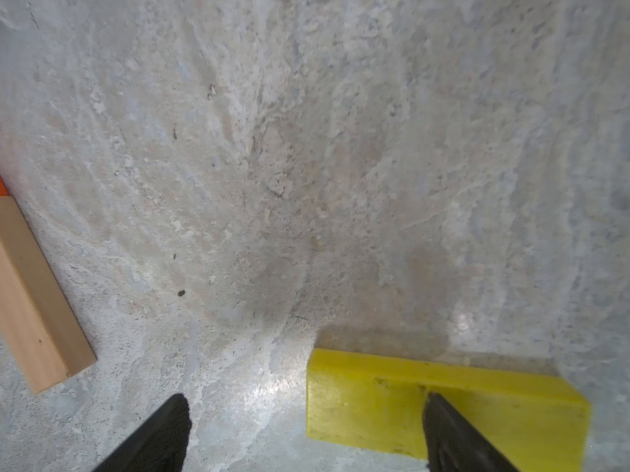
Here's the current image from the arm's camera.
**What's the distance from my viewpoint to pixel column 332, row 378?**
Approximately 0.10 m

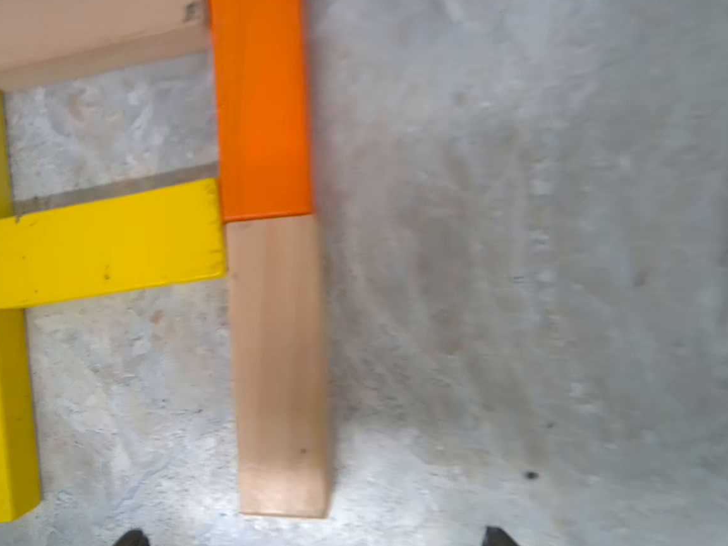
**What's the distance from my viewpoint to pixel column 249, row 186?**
Approximately 0.13 m

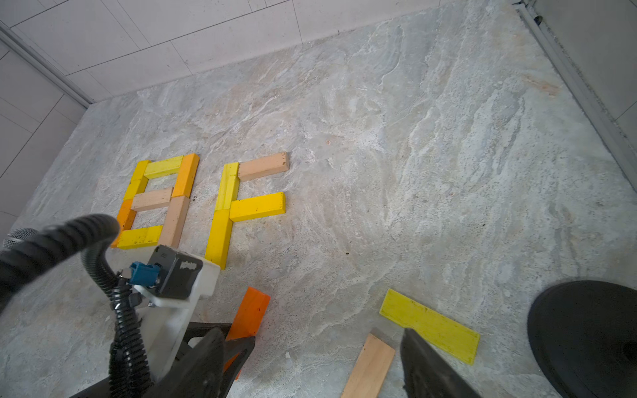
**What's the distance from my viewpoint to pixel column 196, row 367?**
Approximately 0.07 m

